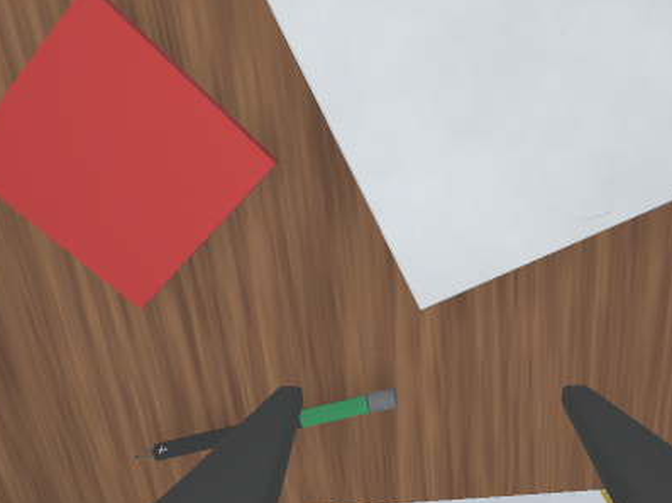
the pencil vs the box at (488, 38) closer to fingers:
The box
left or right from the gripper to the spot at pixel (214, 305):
Left
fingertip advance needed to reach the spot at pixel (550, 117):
3.9 inches
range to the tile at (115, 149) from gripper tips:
7.0 inches
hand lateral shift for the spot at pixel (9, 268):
Left: 7.7 inches
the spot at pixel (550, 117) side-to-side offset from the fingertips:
Right: 2.1 inches
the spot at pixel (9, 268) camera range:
9.0 inches
